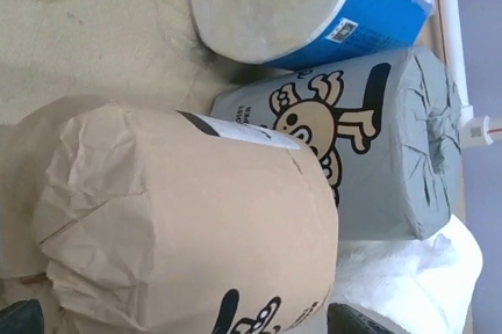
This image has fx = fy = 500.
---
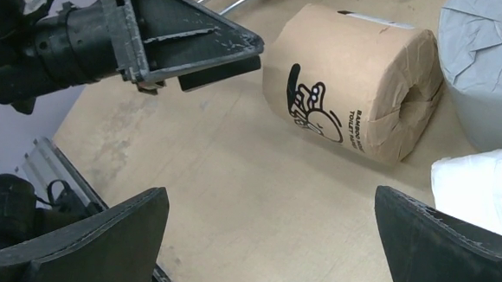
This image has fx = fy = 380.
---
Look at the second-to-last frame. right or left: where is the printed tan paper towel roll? left
